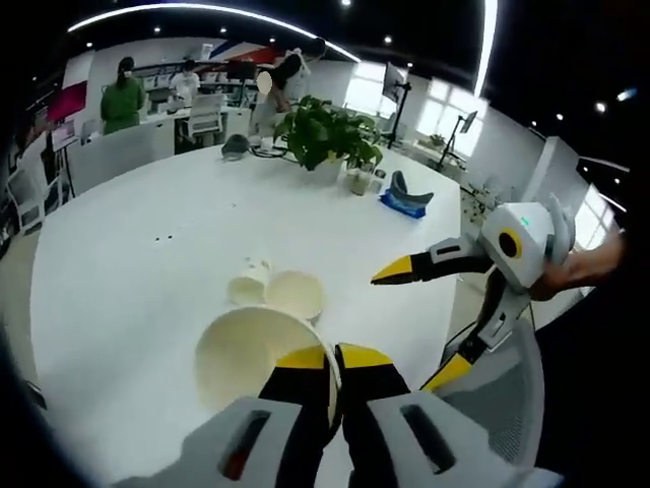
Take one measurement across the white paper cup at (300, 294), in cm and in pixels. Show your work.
Real size ≈ 7.0 cm
Edge pixels: (269, 282), (323, 304)
Size in the image = sqrt((323 - 269)^2 + (304 - 282)^2) = 58 px
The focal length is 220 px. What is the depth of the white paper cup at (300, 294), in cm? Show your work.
Depth = focal length * real size / size in the image = 220 * 7.0 / 58 = 26.6 cm
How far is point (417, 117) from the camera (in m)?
4.333
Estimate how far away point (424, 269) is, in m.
0.206
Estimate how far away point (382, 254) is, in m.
0.534
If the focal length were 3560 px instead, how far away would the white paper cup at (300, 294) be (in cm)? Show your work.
Depth = focal length * real size / size in the image = 3560 * 7.0 / 58 = 429.7 cm
